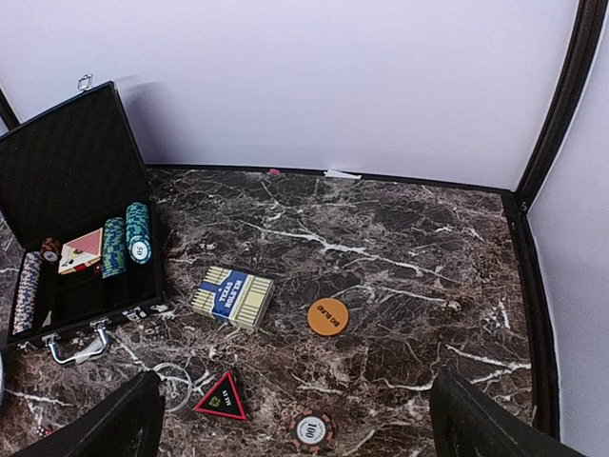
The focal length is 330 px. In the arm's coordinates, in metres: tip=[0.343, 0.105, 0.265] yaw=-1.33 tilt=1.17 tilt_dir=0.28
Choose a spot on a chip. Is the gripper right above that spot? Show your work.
Chip: pixel (311, 427)
Going straight down, the gripper lands at: (316, 441)
Gap right in the image ≈ -0.005 m
Gap up in the image ≈ 0.014 m
Image right, in the arm's axes = (cos(yaw), sin(yaw)) = (cos(-1.33), sin(-1.33)) = (0.238, -0.971)
Image up, in the arm's axes = (-sin(yaw), cos(yaw)) = (0.971, 0.238)
Move = gap right * image right + gap up * image up = -0.005 * (0.238, -0.971) + 0.014 * (0.971, 0.238) = (0.012, 0.008) m
New position = tip + move = (0.343, 0.105) + (0.012, 0.008) = (0.355, 0.113) m
Length of the move = sqrt(0.012^2 + 0.008^2) = 0.014 m
Lined up (within 0.02 m)? 0.014 < 0.02, so yes
